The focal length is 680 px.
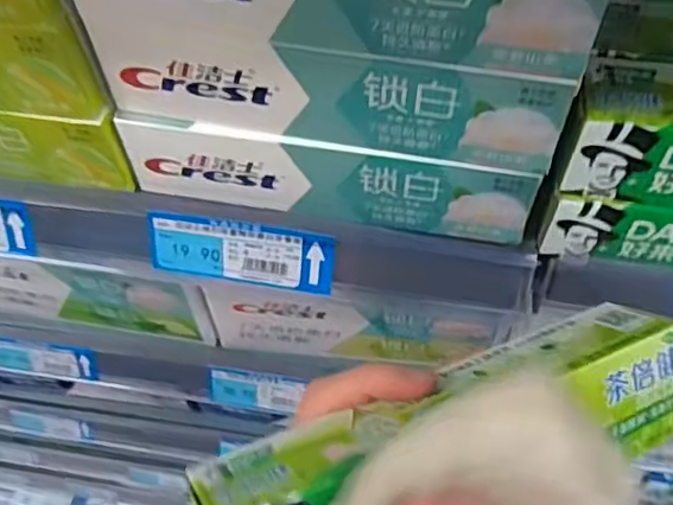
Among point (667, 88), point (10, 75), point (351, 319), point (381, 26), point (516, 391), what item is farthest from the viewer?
point (351, 319)

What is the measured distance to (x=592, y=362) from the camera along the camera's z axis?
264mm

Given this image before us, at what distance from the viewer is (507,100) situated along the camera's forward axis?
0.861 feet

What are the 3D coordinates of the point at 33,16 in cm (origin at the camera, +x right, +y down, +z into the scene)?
(-12.4, -9.8, 27.0)

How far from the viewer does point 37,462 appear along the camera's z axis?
996mm

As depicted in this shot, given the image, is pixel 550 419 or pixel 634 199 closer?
pixel 550 419

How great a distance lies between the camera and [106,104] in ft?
1.039

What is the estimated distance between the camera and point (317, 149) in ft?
1.022

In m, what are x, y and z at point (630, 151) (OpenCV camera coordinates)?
(0.121, -0.043, 0.275)

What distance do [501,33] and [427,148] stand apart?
0.071 m

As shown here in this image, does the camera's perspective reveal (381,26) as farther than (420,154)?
No

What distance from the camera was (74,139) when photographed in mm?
334

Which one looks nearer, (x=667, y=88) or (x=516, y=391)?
(x=516, y=391)

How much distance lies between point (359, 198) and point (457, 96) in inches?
3.32

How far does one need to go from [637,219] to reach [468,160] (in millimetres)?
83

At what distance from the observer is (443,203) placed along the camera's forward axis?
322mm

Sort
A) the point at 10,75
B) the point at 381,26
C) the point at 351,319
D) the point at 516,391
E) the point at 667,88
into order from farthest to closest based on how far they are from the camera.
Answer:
the point at 351,319, the point at 10,75, the point at 667,88, the point at 381,26, the point at 516,391

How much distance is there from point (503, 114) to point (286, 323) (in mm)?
281

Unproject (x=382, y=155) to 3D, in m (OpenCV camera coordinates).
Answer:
(0.021, -0.045, 0.306)

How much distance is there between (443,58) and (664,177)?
0.111 metres

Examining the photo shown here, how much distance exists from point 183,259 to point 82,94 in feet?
0.350

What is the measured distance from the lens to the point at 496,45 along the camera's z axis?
241mm

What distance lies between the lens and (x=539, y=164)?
29.1cm
